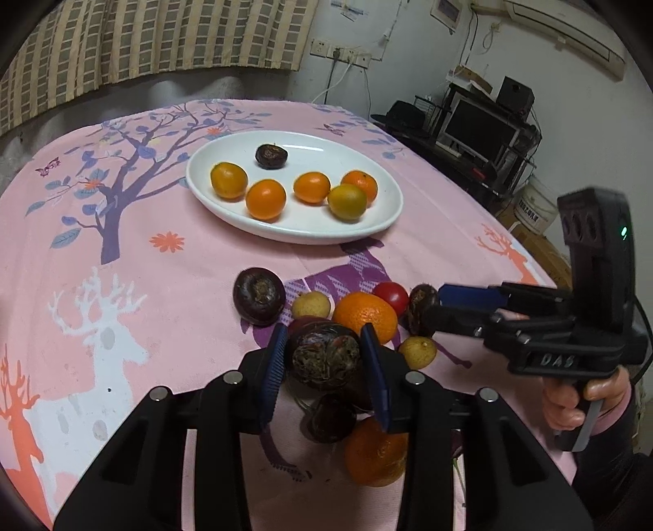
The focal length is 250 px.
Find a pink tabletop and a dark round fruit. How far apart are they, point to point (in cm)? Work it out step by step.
Pink tabletop: at (122, 254), depth ≈ 17.0 cm
Dark round fruit: at (259, 295), depth ≈ 15.9 cm
Gap across the image ≈ 14.0 cm
Depth gap = 17.0 - 15.9 = 1.1 cm
Total distance = √(gap across the image² + depth gap²) = √(14.0² + 1.1²) = 14.0 cm
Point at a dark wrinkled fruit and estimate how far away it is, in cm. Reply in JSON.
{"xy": [325, 355], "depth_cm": 10.3}
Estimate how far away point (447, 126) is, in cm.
124.3
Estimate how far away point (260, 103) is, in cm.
53.9
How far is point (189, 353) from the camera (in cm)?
14.1
